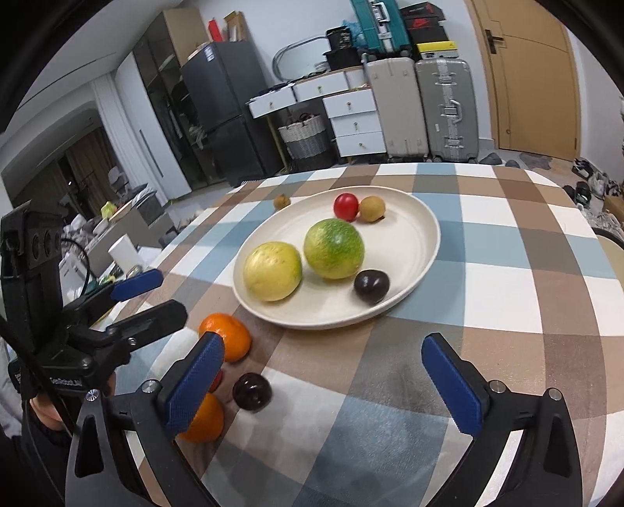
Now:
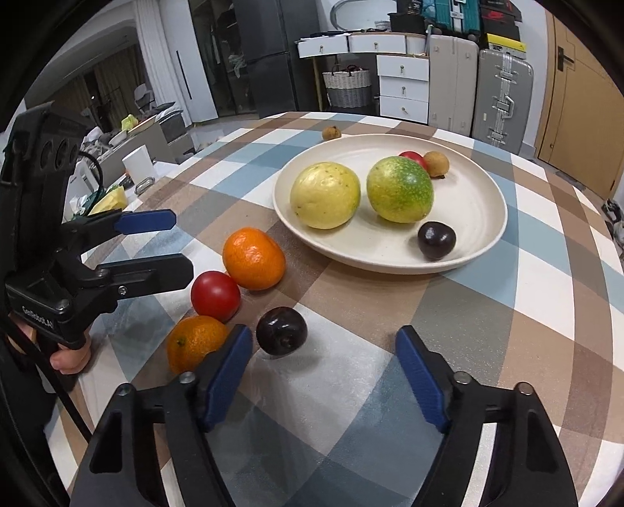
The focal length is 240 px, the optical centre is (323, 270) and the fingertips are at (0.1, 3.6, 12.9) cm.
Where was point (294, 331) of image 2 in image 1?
[260, 390]
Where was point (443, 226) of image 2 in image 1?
[374, 272]
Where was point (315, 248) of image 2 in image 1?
[268, 321]
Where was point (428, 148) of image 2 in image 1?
[365, 193]
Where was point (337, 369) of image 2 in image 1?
[301, 415]
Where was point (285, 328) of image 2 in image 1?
[253, 388]
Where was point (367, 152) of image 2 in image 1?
[309, 215]
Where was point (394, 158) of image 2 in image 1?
[321, 222]
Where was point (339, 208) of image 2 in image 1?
[282, 282]
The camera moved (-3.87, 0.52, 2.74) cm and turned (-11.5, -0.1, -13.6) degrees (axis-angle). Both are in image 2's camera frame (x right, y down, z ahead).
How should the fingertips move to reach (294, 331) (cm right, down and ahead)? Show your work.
Same point in image 1: (260, 390)
Lens distortion: too large to triangulate
Depth: about 11.5 cm
Right of the camera = (x - centre x) * depth / focal length = (294 - 323) * 11.5 / 240 = -1.4 cm
Down from the camera = (y - centre y) * depth / focal length = (331 - 270) * 11.5 / 240 = 2.9 cm
From the fingertips = (right, down, depth) - fingertips = (-1.4, 2.9, 11.5) - (0.1, 3.6, 12.9) = (-1.5, -0.7, -1.4) cm
Between the fingers? yes
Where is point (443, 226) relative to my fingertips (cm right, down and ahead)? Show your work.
Same point in image 1: (374, 272)
Lens distortion: too large to triangulate
Depth: about 13.7 cm
Right of the camera: about 7.6 cm
Down from the camera: about -2.8 cm
From the fingertips = (right, down, depth) - fingertips = (7.6, -2.8, 13.7) - (0.1, 3.6, 12.9) = (7.5, -6.4, 0.8) cm
Between the fingers? no
